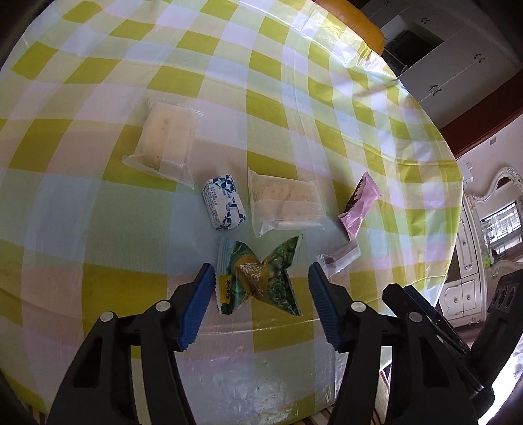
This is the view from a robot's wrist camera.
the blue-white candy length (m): 0.037
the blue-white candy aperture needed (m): 0.023
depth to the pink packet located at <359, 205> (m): 0.202
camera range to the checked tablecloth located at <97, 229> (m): 0.095
